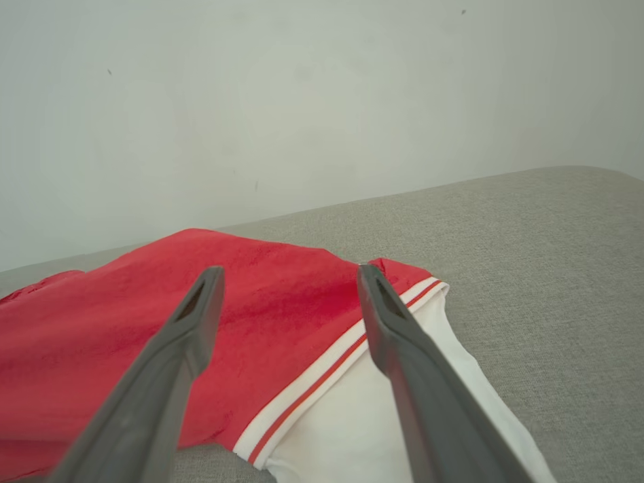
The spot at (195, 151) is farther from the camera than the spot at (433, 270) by 332 mm.
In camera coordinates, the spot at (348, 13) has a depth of 527 mm.
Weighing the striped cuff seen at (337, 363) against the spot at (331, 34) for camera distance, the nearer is the striped cuff seen at (337, 363).
